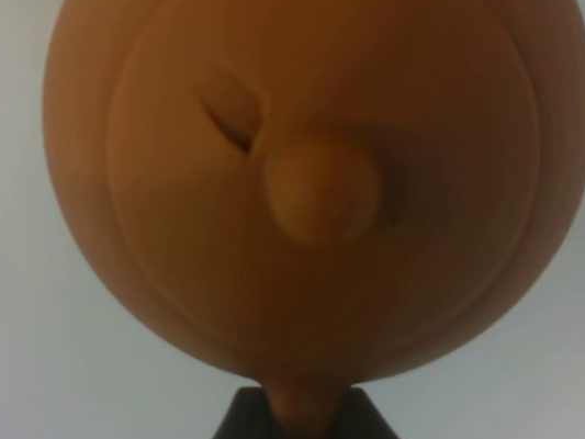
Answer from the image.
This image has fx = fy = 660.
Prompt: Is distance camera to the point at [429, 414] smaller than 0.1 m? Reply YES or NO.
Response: NO.

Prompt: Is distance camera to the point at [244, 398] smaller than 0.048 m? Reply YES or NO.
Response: NO.

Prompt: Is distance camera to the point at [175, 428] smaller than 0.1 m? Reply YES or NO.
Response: NO.

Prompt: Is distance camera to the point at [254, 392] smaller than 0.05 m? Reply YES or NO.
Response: NO.

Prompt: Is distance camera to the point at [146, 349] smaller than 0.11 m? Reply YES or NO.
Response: NO.

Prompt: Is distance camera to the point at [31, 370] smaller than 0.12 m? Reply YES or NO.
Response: NO.

